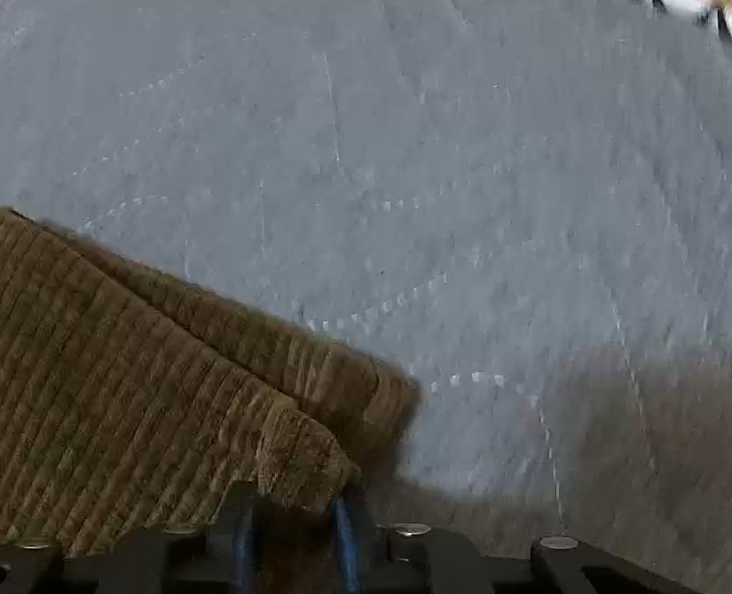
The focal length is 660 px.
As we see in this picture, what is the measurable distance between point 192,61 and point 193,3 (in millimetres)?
49

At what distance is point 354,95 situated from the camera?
255 millimetres

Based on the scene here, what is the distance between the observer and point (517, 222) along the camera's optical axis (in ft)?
0.709

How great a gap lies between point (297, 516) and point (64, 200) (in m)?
0.186

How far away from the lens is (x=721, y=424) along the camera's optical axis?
0.173m

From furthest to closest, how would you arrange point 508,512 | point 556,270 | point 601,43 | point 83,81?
point 83,81 → point 601,43 → point 556,270 → point 508,512

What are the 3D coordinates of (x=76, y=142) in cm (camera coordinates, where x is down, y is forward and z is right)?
(-7.3, 27.6, -13.1)

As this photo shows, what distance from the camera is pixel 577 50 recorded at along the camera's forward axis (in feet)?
0.813

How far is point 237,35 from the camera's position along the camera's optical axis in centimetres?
28.7

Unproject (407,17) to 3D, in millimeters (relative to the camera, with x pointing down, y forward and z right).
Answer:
(-124, 273, 20)

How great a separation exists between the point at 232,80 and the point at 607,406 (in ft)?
0.661

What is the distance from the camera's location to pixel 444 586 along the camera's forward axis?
0.079 meters

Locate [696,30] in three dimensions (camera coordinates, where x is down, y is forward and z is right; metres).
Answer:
(-0.116, 0.243, 0.145)

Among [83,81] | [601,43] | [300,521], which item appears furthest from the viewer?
[83,81]

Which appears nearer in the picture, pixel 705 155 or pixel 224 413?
pixel 224 413

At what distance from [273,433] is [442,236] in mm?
95

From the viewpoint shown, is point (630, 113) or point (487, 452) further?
point (630, 113)

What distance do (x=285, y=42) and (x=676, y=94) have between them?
168 mm

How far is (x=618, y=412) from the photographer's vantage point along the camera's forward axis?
181mm

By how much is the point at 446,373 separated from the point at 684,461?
3.03 inches

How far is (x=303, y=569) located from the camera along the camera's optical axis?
0.476 feet

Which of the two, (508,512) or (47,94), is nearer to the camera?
(508,512)

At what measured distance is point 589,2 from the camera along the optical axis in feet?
0.851
